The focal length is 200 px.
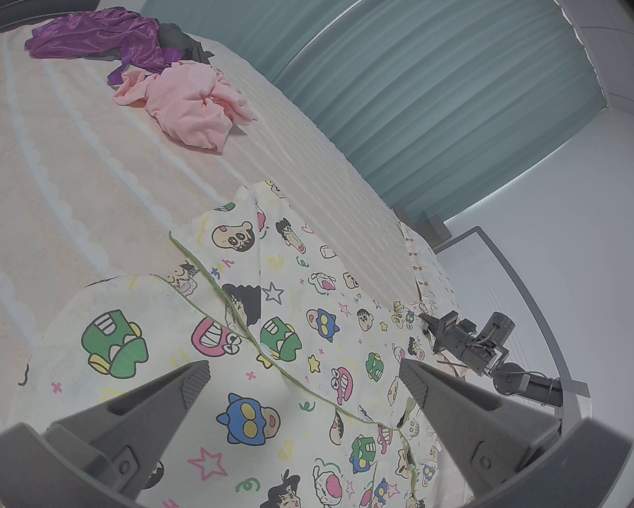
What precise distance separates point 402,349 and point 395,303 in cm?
14.7

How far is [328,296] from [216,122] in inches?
12.18

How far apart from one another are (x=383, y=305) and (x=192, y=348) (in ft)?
1.317

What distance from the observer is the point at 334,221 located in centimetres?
48.0

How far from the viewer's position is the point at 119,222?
136mm

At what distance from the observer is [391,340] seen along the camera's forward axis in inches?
14.78

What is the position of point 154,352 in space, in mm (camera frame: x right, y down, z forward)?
(-119, 72, 113)

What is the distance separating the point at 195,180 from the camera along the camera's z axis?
9.01 inches

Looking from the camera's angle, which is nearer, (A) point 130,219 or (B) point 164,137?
(A) point 130,219

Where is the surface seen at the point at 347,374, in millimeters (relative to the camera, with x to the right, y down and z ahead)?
(43, 163, 249)

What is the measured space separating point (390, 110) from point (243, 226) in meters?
1.432

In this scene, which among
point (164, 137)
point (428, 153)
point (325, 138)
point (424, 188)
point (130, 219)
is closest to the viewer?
point (130, 219)

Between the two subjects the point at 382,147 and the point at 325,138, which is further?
the point at 382,147

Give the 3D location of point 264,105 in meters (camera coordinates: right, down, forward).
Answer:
(-0.180, -0.530, 0.615)

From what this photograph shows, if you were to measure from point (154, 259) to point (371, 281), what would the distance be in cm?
42.3

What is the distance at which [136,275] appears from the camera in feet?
0.423

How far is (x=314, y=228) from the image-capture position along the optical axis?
1.287 feet

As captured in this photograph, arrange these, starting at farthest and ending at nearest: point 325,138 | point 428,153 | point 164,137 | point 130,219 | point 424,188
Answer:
1. point 424,188
2. point 428,153
3. point 325,138
4. point 164,137
5. point 130,219

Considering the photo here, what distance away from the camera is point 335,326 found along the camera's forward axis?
0.934 feet

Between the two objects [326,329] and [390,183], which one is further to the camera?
[390,183]

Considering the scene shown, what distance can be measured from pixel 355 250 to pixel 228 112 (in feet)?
1.290

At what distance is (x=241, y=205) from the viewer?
25.7 centimetres

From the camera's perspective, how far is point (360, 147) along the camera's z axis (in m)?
1.349
